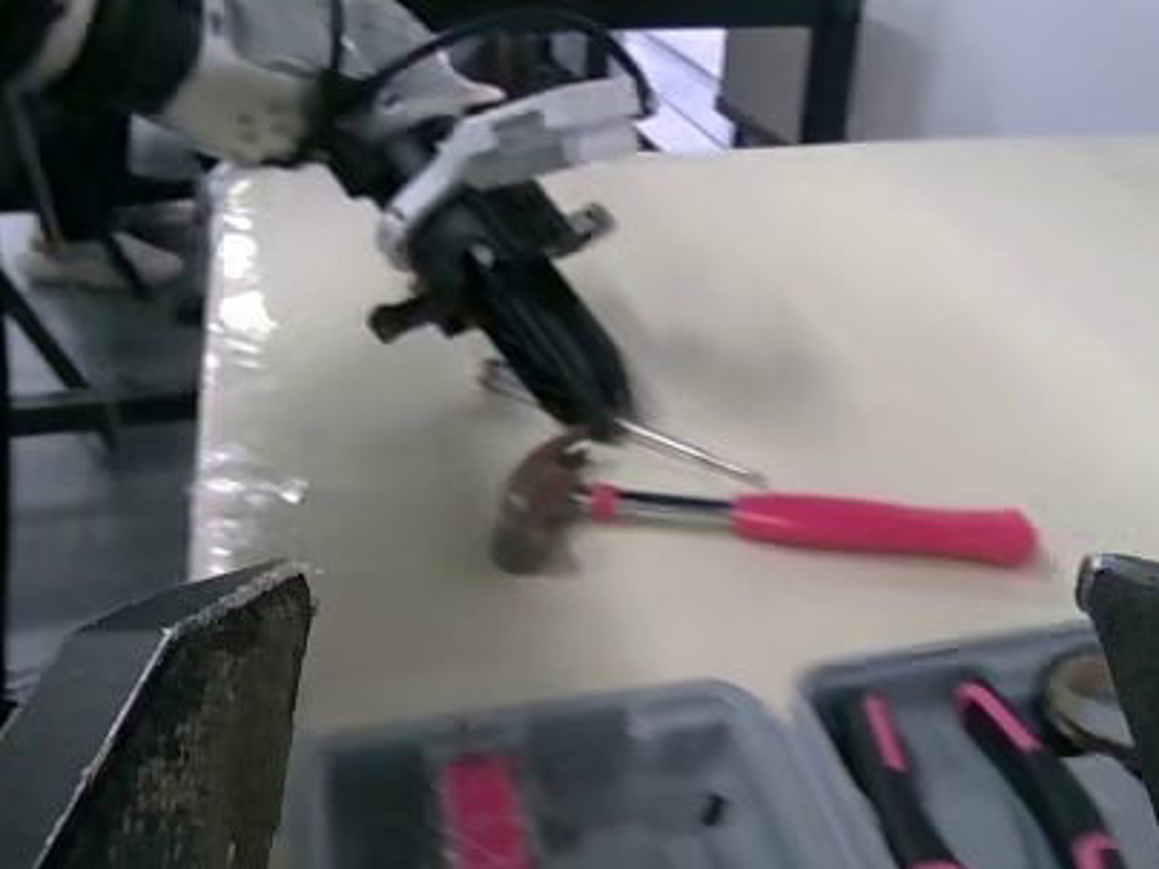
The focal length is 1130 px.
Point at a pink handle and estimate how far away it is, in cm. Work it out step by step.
Position in the image: (798, 520)
Opposite edges: (732, 517), (1035, 540)
Span in the image = sqrt((1035 - 732)**2 + (540 - 517)**2) = 304 px
Actual span ~ 10.0 cm
Distance = focal length * actual span / span in the image = 1130 * 10.0 / 304 = 37.2 cm
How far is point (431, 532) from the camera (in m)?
0.384
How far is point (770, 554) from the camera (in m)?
0.379
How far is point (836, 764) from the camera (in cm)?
27.0
